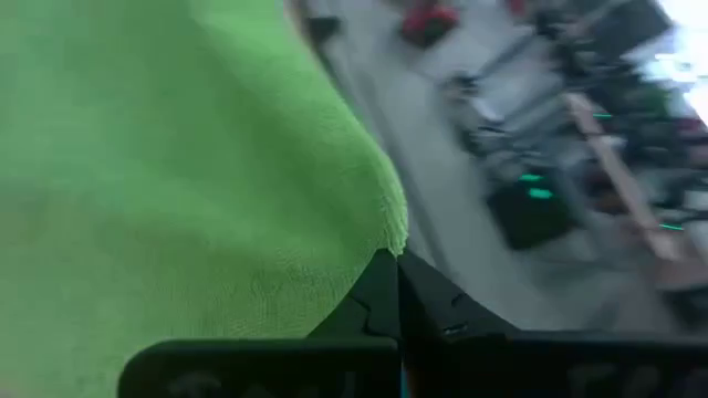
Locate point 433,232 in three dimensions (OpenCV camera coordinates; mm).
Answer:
(469, 194, 2166)

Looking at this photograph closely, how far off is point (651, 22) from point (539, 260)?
185.0 centimetres

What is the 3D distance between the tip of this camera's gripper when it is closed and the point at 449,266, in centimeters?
212.0

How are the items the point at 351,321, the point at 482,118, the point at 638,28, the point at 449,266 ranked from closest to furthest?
the point at 351,321
the point at 449,266
the point at 638,28
the point at 482,118

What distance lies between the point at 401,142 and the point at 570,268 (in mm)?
1716

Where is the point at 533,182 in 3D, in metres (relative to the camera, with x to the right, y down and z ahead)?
(1.304, -0.128, 2.616)

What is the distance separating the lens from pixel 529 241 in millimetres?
2628

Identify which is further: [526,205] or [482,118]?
[482,118]

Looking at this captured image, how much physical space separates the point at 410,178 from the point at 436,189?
24.7 cm

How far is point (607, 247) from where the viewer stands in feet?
8.54

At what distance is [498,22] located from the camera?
328.2cm

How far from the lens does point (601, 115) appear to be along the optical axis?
268.5 centimetres

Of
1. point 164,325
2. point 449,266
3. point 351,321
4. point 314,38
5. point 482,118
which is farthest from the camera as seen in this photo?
point 482,118

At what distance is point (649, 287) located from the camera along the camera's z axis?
10.659 ft

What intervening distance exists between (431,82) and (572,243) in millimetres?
1759

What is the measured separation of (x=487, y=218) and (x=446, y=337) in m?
2.84

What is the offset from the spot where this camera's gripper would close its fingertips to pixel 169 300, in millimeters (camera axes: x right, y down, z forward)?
(-106, 33, 75)

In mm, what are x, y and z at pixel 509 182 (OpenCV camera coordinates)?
(1171, -133, 2725)

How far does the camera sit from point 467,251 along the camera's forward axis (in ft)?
7.64

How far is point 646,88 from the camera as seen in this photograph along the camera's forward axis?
2.53 meters

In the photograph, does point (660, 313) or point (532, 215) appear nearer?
point (532, 215)

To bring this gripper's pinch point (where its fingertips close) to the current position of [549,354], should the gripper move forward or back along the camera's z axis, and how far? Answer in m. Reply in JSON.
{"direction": "back", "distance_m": 0.074}

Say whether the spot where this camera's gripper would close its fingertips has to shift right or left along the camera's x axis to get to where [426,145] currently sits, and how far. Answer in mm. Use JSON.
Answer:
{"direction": "right", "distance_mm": 505}

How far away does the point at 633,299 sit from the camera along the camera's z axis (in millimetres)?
3281

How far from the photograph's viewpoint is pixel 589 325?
3032 millimetres

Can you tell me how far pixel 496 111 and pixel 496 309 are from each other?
191.1cm
